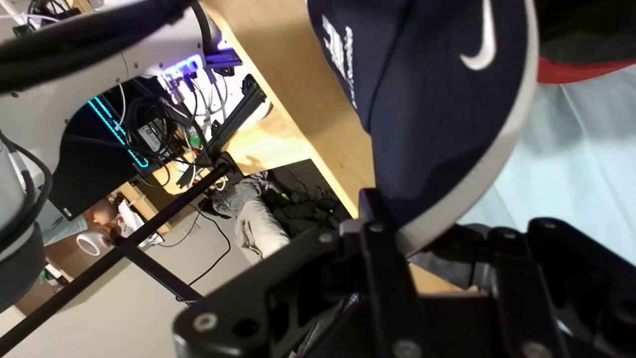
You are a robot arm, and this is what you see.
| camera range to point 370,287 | 9.1 cm. |
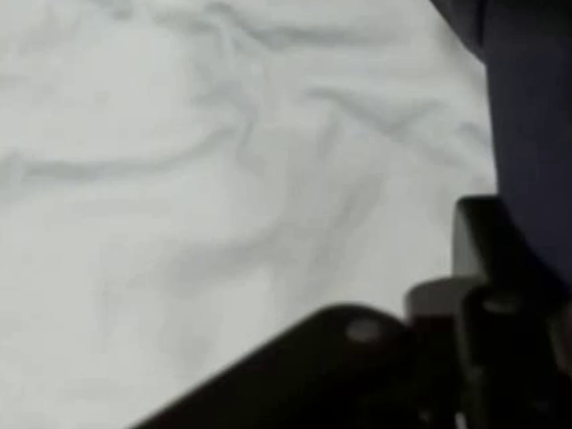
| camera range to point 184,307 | 47.2 cm. |
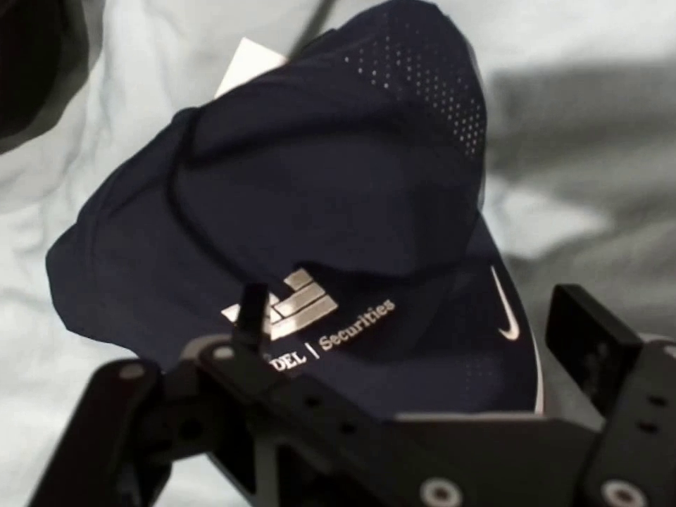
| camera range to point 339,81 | 19.8 cm. |
